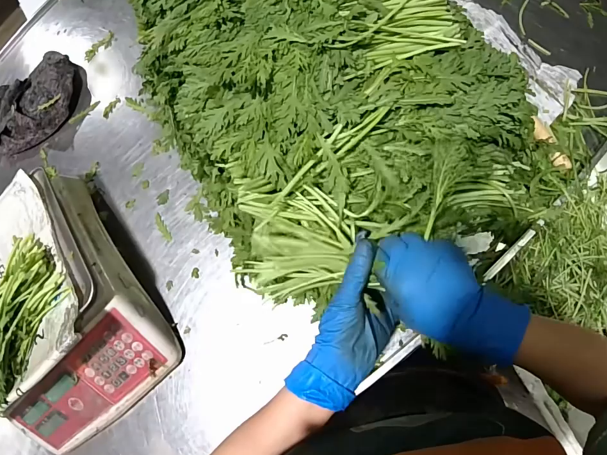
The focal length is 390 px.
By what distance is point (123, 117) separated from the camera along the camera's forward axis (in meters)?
0.60

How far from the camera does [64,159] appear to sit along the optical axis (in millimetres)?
606

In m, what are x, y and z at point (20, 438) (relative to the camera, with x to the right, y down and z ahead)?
(-0.516, 0.365, 0.497)

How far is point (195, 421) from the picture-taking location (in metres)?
0.46

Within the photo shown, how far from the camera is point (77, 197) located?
50.6 cm

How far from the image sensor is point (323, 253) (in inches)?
13.90

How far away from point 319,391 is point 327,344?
0.04m

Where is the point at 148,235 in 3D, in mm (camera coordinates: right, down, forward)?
(-224, 7, 539)

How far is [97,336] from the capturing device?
43.6 cm

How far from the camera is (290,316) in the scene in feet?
1.56

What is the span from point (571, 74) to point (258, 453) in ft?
2.17

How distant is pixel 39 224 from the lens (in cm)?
45.8

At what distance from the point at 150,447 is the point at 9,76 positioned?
88.6cm

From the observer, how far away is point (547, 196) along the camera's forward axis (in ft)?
1.45

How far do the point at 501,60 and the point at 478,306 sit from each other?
0.26 m

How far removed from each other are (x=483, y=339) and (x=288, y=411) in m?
0.18

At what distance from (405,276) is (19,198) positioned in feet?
1.71

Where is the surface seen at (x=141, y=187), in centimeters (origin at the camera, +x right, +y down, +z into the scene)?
(-24.4, -6.6, 56.3)
